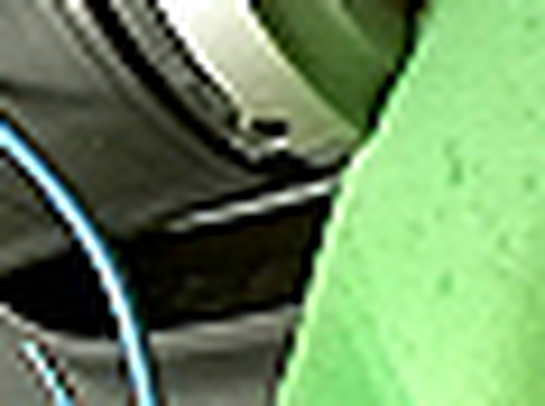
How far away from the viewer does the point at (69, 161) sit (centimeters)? 17.7 centimeters
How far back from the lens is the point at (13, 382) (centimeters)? 35.9 centimeters
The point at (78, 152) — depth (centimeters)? 17.4 centimeters
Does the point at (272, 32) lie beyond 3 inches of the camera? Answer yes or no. yes
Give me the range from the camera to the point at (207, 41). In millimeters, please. 146 millimeters
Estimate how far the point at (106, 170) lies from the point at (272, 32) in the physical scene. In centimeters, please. 5.3 centimeters
